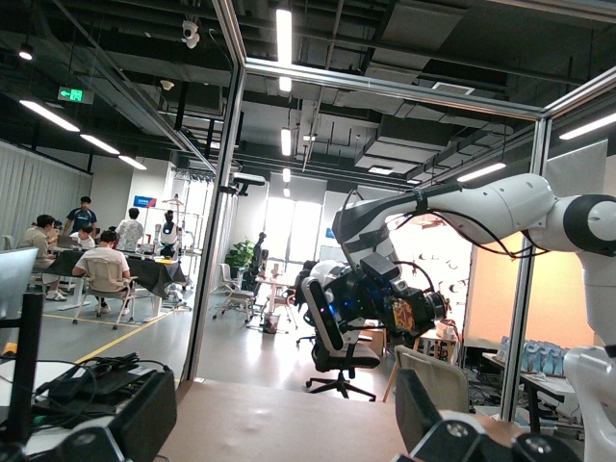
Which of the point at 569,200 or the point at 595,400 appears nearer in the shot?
the point at 569,200

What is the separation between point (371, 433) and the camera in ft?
3.690

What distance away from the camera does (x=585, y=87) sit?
1.203m

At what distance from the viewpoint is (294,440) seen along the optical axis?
3.332 ft

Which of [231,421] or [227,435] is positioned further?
[231,421]

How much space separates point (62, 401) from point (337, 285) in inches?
34.30

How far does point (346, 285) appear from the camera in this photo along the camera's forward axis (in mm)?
541

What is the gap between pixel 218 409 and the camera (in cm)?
113.4

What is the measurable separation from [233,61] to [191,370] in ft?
3.539

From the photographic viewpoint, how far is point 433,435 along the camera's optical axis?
4.08 inches

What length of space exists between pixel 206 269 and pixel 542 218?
1024mm

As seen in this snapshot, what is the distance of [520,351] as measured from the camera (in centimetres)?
140.3

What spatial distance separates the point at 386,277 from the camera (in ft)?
1.664

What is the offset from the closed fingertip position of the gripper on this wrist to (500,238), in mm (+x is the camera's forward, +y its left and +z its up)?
(444, -320, 57)

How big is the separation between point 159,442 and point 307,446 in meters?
0.994

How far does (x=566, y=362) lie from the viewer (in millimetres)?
841

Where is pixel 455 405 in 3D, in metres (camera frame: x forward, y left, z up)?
(1.627, -0.636, -0.749)

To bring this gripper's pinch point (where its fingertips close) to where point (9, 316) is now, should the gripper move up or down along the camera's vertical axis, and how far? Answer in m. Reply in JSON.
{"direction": "down", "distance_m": 0.134}

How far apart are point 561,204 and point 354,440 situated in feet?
2.730

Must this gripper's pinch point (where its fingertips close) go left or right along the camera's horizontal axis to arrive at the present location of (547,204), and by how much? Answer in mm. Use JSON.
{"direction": "right", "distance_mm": 414}

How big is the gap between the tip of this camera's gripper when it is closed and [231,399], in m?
1.176

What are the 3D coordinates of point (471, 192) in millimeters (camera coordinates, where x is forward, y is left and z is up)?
(601, -259, 68)

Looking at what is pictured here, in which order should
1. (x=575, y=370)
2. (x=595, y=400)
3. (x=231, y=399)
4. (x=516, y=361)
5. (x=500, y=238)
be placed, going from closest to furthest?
(x=500, y=238), (x=595, y=400), (x=575, y=370), (x=231, y=399), (x=516, y=361)

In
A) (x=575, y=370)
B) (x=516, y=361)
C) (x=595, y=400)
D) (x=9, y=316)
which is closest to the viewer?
(x=595, y=400)

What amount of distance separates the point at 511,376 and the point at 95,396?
140.5 cm

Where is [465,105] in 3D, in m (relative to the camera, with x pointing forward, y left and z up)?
(1.402, -0.584, 0.491)

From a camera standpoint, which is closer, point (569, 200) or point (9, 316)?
point (569, 200)
